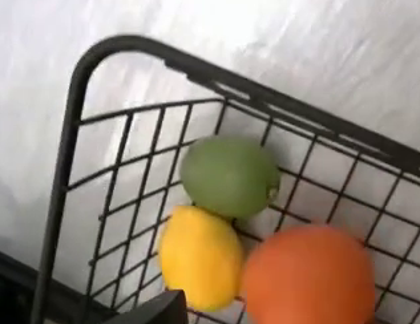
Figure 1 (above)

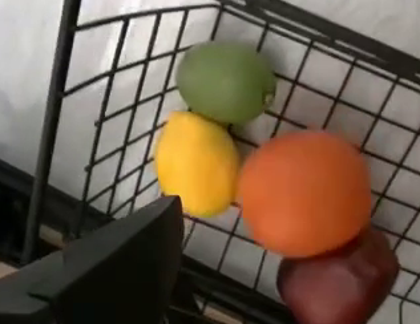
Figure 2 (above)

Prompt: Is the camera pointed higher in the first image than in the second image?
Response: yes

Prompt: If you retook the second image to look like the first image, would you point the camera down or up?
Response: up

